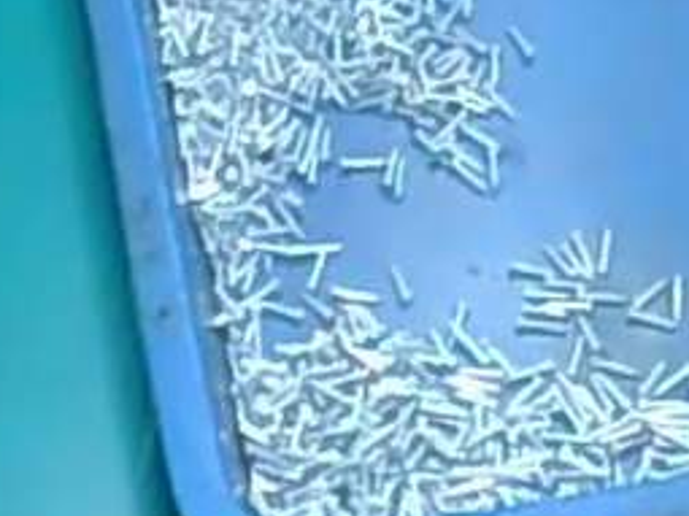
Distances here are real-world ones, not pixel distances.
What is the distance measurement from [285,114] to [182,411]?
64 mm

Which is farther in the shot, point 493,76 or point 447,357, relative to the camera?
point 493,76

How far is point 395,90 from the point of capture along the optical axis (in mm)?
300

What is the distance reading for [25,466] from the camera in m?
0.275

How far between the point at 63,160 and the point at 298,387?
58 mm

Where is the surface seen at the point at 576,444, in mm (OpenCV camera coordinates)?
(34, 27, 271)

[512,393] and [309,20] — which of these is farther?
[309,20]

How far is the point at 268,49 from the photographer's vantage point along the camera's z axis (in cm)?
30.0

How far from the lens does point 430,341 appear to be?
10.85 inches

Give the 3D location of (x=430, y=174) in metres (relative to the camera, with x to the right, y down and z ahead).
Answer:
(0.014, -0.013, 0.294)

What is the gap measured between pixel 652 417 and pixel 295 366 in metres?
0.053

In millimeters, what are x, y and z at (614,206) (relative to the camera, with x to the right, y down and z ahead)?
(42, -8, 290)

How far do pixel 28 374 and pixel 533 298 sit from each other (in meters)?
0.079

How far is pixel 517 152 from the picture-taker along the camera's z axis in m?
0.297

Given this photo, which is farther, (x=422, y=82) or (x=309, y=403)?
(x=422, y=82)

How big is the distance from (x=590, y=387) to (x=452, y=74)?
0.059 meters

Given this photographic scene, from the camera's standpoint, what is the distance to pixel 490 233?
0.287m

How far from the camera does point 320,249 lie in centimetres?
28.6

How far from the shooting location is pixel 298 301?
0.282 m

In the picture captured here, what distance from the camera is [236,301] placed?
28.0 cm

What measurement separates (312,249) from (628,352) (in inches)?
1.99
